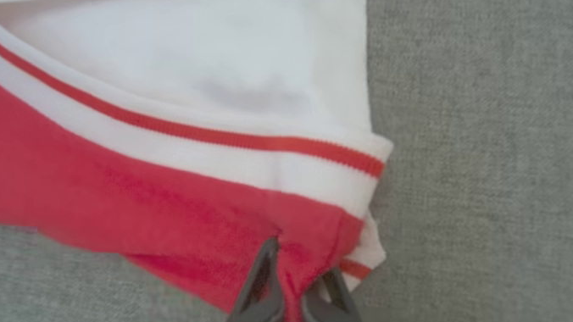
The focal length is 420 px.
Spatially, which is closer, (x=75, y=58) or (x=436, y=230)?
(x=436, y=230)

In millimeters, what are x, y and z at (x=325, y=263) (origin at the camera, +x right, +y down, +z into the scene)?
(8, 21, 85)

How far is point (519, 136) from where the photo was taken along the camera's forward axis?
0.341 feet

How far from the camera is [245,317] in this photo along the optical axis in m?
0.072

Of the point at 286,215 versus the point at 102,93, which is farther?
the point at 102,93

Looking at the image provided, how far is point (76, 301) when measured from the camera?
0.110m

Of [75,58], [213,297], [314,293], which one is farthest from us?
[75,58]

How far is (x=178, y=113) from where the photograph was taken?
115 mm

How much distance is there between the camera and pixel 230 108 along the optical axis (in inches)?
4.42

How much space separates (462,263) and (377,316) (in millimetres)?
24

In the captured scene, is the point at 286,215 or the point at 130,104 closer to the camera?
the point at 286,215

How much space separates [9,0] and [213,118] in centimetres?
7.9

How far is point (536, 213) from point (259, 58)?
0.262ft

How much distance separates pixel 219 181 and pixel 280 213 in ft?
0.066

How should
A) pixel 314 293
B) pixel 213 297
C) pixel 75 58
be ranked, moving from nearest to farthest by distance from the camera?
pixel 314 293 → pixel 213 297 → pixel 75 58

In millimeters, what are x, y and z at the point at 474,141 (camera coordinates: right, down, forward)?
(48, -5, 105)

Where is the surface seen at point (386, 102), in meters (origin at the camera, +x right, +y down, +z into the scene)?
(0.027, -0.015, 0.113)

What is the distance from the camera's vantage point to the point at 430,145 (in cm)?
10.7

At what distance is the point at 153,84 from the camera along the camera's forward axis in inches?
4.67

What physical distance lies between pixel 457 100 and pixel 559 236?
0.042m

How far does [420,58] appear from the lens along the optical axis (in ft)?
0.381

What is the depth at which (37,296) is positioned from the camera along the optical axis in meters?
0.112

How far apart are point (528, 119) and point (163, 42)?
10.0cm
